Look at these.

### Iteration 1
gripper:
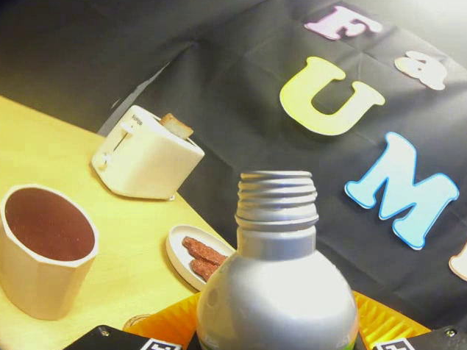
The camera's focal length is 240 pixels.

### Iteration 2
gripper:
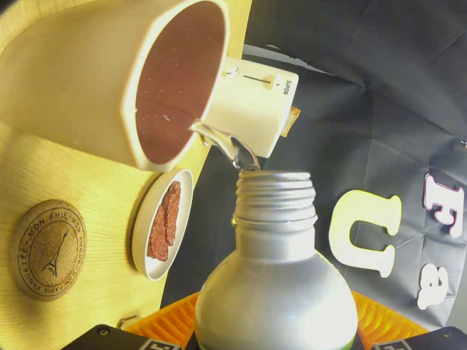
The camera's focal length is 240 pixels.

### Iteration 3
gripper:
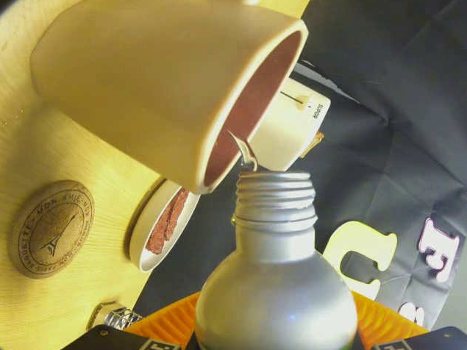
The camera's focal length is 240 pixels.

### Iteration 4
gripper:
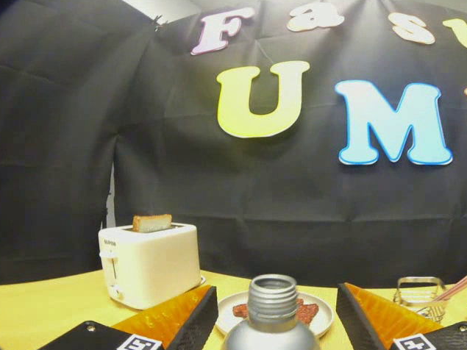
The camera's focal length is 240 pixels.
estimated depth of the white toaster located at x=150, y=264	0.368m
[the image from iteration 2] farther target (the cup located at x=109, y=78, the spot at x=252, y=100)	the spot at x=252, y=100
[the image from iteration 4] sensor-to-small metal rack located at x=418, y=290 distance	0.368m
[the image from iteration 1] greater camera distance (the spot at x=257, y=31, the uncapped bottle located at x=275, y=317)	the spot at x=257, y=31
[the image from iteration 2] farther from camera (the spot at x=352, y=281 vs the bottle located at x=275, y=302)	the spot at x=352, y=281
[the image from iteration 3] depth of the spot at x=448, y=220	0.820m
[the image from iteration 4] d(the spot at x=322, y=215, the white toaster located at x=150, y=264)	0.437m
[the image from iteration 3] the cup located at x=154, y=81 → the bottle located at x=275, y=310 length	0.082m
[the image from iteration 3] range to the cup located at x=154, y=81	0.053m
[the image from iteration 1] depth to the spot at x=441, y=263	0.496m
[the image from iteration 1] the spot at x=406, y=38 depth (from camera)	0.716m
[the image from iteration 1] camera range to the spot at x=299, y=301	0.065m
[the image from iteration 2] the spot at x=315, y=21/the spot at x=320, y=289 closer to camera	the spot at x=320, y=289
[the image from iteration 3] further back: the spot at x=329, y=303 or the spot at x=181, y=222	the spot at x=181, y=222
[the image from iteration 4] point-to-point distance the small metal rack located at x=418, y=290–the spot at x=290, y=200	0.429m
